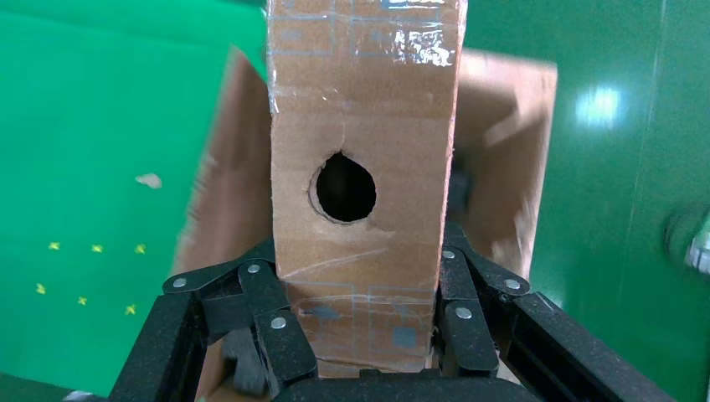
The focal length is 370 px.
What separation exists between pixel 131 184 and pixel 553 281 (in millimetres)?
591

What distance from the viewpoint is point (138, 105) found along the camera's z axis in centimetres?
48.6

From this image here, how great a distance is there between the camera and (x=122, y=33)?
488 mm

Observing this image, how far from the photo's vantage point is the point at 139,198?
1.594ft

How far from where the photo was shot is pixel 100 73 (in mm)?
486

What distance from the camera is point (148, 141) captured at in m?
0.49

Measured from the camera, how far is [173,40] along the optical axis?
1.606 feet

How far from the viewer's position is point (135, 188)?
19.12 inches

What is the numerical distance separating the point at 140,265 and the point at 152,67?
266 millimetres

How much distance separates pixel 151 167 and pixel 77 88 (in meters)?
0.15

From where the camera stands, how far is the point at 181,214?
1.602 feet

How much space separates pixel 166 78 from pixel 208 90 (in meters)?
0.06

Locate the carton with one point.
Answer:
(221, 201)

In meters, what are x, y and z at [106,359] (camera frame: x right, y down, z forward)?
(-0.335, 0.207, 0.484)

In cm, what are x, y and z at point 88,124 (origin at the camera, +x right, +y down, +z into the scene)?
(-36.0, -10.8, 48.4)

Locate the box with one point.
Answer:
(360, 108)
